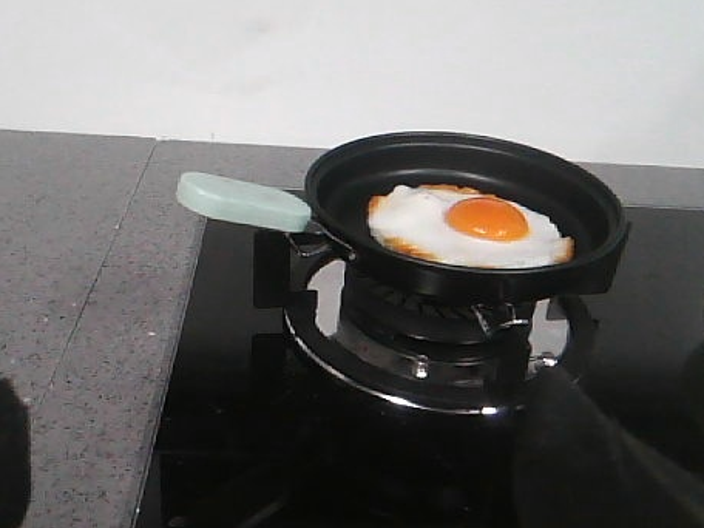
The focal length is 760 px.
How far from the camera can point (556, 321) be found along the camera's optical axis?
1.496 ft

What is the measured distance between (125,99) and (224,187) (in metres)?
0.371

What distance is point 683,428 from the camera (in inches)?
15.69

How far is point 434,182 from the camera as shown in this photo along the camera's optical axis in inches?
18.87

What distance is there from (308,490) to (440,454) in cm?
6.8

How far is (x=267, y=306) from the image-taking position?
0.424 metres

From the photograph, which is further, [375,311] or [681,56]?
[681,56]

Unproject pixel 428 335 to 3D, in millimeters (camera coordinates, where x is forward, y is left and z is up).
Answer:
(398, -40, -37)

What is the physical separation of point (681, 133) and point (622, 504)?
2.275ft

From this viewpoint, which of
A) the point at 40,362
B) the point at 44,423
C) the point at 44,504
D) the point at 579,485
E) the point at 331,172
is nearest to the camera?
the point at 579,485

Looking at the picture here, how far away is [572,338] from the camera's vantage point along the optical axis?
0.439 metres

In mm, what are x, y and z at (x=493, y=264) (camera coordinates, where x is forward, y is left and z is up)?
(379, -69, 0)

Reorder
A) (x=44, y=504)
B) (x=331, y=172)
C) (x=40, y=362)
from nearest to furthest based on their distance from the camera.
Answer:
(x=44, y=504) → (x=40, y=362) → (x=331, y=172)

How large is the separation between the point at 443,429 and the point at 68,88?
1.508 feet

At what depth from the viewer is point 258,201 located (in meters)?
0.330

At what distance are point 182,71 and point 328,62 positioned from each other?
12.5 centimetres

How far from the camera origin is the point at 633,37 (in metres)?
0.660

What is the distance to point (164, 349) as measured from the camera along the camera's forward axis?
413mm

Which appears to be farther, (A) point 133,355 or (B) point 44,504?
(A) point 133,355

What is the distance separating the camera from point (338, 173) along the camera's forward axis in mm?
448

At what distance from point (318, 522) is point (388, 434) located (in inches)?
2.53

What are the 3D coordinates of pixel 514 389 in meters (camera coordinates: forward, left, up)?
(0.387, -0.081, -0.063)

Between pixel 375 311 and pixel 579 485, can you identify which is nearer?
pixel 579 485
